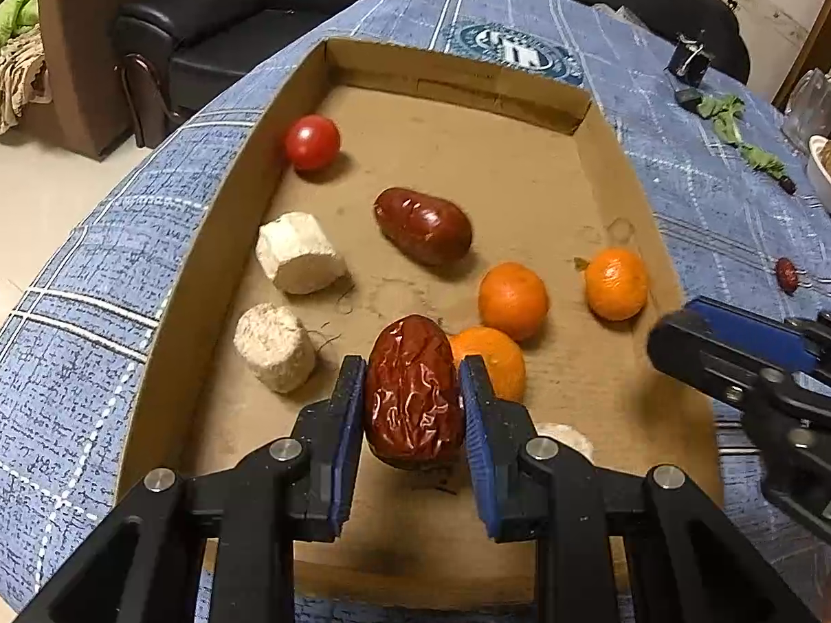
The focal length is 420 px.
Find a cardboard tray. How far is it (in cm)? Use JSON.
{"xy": [517, 147], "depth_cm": 27.6}
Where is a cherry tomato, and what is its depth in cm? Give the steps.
Pixel: (314, 137)
Edge pixels: (284, 142), (340, 142)
Size in the image = 340 - 284 = 56 px
Real size ~ 2.9 cm
Distance = focal length * real size / size in the image = 420 * 2.9 / 56 = 21.8 cm
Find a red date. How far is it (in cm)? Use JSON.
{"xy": [414, 401], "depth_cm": 10.2}
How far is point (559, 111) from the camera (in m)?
0.29
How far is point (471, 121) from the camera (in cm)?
28.5
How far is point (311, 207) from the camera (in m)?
0.21
